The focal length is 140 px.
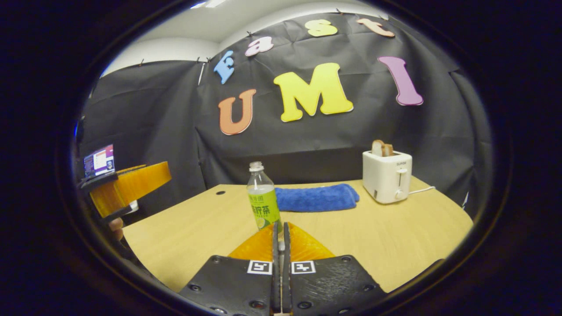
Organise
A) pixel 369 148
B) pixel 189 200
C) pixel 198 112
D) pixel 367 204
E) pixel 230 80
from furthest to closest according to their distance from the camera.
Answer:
pixel 198 112, pixel 230 80, pixel 189 200, pixel 369 148, pixel 367 204

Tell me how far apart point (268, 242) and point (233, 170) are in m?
0.818

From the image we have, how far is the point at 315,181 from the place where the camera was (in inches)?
25.89

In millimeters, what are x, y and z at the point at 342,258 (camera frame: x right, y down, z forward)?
(38, 70, 63)

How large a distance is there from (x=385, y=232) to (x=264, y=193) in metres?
0.303

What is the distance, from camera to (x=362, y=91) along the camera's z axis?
476 millimetres

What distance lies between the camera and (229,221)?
39.6 cm

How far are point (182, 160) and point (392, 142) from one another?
1253 millimetres

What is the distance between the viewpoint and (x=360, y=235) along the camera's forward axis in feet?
0.817

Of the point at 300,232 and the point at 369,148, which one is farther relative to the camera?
the point at 369,148

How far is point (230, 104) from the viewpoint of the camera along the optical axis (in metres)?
0.829

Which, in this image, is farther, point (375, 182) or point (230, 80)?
point (230, 80)

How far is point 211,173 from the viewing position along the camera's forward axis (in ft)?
3.101

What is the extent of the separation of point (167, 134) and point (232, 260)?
3.599 feet

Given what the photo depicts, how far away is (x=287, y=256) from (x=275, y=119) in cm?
69.9

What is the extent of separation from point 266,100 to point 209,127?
48.5 cm

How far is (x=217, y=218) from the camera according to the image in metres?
0.420

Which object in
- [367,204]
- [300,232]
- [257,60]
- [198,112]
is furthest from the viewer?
[198,112]

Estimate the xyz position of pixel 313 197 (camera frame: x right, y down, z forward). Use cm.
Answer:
(11.3, 14.6, 48.4)

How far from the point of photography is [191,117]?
0.931 m

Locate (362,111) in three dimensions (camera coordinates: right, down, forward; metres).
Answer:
(0.341, -0.241, 0.496)

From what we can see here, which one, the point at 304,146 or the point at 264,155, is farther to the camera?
the point at 264,155

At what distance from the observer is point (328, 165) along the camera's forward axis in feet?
2.010
